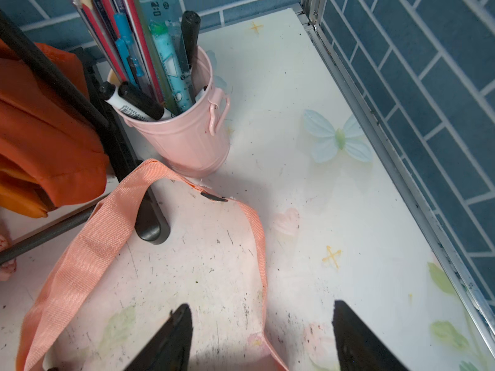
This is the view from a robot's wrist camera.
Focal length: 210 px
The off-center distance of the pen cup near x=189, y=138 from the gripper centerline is 6.9 cm to the left.
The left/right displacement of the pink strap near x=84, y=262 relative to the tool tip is 16.9 cm to the left.
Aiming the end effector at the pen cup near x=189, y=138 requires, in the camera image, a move up.
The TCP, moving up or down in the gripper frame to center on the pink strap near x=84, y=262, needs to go 5.8 cm down.
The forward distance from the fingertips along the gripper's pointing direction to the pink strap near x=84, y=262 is 8.7 cm.
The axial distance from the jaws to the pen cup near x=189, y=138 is 14.4 cm.
